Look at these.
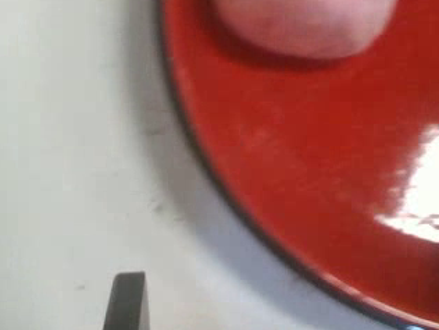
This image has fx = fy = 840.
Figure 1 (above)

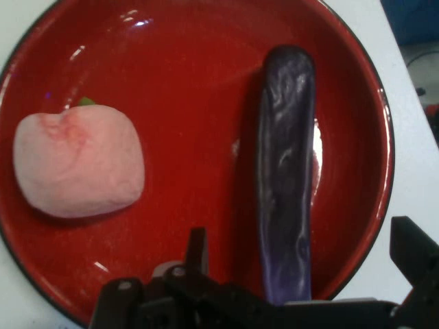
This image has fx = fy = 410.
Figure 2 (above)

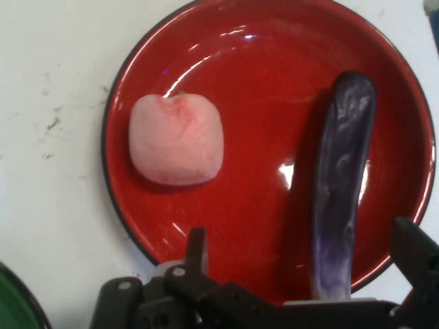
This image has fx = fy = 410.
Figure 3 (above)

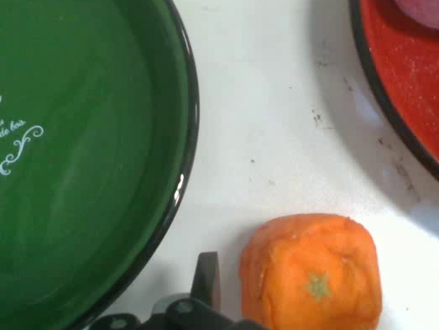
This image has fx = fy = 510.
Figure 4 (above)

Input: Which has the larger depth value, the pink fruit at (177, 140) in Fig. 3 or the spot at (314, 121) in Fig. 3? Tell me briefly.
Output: Farther: the spot at (314, 121) in Fig. 3
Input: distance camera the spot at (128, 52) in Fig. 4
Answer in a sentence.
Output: The depth is 23.7 cm.
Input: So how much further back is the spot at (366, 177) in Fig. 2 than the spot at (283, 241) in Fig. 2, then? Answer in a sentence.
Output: The gap is 4.2 cm.
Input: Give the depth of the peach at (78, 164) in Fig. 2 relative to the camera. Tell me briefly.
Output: Estimated at 20.8 cm.
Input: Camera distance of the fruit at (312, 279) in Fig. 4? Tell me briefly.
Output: Estimated at 18.6 cm.
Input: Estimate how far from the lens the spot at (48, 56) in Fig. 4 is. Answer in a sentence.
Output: It's 24.5 cm away.
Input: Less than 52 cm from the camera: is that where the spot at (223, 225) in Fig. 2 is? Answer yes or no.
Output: Yes
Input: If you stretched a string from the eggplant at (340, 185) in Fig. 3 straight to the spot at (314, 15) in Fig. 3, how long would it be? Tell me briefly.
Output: ~14.5 cm
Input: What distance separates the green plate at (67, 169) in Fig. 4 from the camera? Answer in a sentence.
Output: It's 23.4 cm away.
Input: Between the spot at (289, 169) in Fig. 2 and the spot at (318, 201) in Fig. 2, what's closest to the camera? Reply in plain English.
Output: The spot at (289, 169) in Fig. 2, by the look of it.
